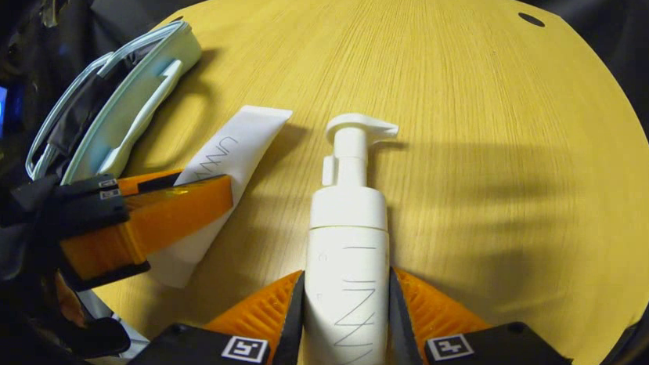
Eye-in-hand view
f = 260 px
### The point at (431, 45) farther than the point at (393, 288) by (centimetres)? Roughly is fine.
Approximately 11cm.

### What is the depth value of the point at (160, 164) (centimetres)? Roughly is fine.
That's 21cm.

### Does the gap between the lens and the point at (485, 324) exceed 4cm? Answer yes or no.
yes

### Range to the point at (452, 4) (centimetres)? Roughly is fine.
The depth is 29cm.

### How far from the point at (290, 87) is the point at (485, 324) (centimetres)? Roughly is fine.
Estimated: 25cm.

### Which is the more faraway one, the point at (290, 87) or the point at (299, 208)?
The point at (290, 87) sits farther back.

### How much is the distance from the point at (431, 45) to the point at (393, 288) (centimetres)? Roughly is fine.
Roughly 28cm.

